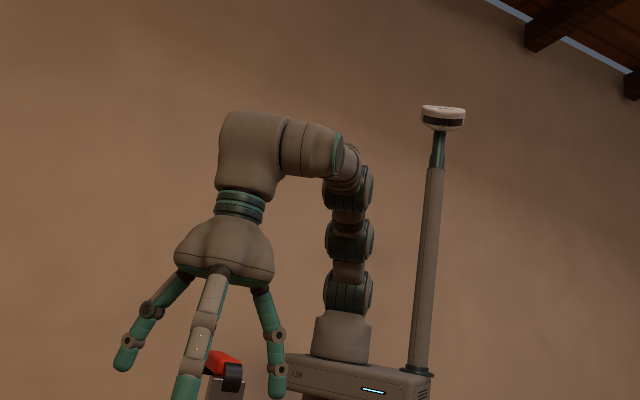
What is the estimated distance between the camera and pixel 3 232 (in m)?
1.512

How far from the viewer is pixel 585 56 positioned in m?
2.987

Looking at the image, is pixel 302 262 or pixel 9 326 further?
pixel 302 262

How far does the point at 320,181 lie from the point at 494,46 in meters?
1.456

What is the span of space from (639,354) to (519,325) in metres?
0.941

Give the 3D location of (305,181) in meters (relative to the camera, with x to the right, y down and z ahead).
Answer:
(-0.064, -0.082, 1.995)

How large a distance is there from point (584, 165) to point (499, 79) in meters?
0.778

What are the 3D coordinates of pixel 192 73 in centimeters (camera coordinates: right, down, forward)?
(-53.3, -52.9, 188.2)

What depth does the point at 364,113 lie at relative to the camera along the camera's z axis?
219.1 cm

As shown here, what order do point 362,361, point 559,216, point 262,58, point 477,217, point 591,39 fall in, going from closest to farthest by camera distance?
point 362,361
point 262,58
point 477,217
point 559,216
point 591,39

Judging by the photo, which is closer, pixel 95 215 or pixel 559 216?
pixel 95 215

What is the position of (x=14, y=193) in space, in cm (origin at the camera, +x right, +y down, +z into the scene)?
(-104.9, -2.2, 154.6)

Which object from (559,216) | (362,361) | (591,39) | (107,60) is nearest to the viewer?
(362,361)

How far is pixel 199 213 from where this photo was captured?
5.850ft

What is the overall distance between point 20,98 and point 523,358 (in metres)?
2.505

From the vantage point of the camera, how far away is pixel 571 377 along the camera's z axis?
2.398 m

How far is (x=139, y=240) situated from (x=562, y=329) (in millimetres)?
2197

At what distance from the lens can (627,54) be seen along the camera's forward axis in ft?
9.470

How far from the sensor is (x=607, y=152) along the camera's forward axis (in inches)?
113.62

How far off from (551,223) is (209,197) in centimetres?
191.9

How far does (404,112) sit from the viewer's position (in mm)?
2290

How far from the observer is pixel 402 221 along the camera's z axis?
2159mm

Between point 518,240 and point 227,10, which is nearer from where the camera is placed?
point 227,10
